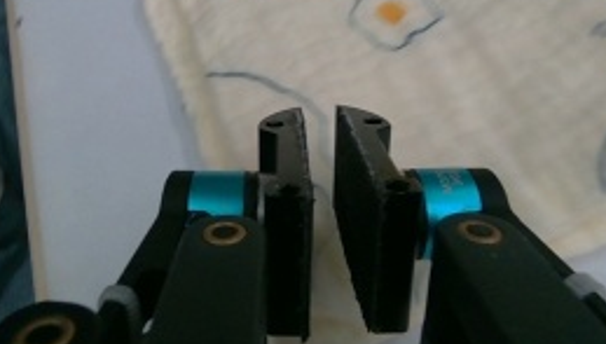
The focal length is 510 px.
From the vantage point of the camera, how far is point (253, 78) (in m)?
0.16

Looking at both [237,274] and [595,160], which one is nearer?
[237,274]

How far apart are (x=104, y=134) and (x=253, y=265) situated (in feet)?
0.35

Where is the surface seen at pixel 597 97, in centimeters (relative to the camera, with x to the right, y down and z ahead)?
(7.9, -2.1, 14.2)

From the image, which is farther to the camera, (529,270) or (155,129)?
(155,129)

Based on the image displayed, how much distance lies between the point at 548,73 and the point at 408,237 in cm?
9.4

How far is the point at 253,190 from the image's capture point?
0.08m

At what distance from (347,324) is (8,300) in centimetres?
17.8

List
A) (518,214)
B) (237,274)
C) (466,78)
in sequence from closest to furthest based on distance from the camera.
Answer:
(237,274)
(518,214)
(466,78)

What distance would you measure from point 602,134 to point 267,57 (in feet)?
0.31

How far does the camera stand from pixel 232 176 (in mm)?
86

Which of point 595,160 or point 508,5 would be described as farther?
point 508,5

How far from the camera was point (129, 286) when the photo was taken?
67mm

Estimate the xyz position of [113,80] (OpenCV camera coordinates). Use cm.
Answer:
(-6.3, -3.0, 16.2)

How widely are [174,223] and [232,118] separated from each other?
7.4 cm

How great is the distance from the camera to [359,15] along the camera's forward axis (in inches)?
6.47

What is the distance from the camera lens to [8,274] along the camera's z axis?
23.2cm

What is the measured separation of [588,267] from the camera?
12.1cm

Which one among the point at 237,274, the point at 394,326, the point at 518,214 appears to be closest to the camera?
the point at 237,274

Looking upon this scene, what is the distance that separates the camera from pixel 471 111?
0.14 meters

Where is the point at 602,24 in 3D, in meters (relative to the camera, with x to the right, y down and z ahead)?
(0.088, -0.044, 0.153)

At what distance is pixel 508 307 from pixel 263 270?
27 mm

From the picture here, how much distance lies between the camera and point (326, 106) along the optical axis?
0.15 m
